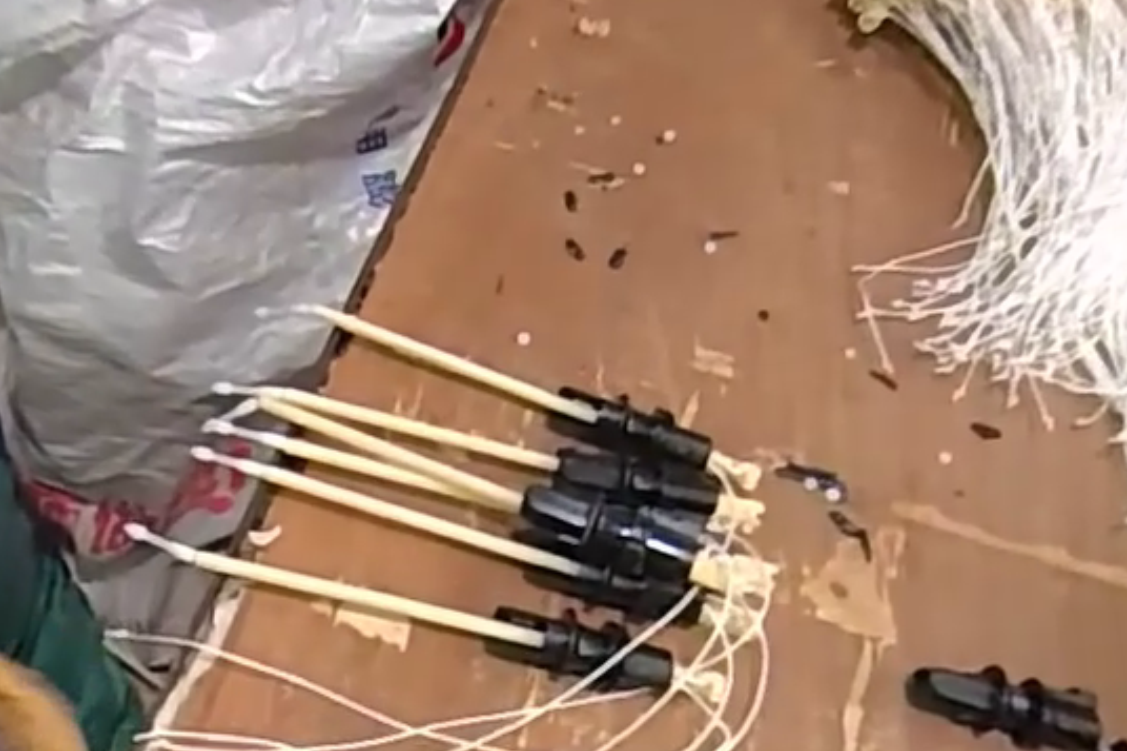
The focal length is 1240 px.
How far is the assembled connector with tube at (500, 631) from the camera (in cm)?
46.1
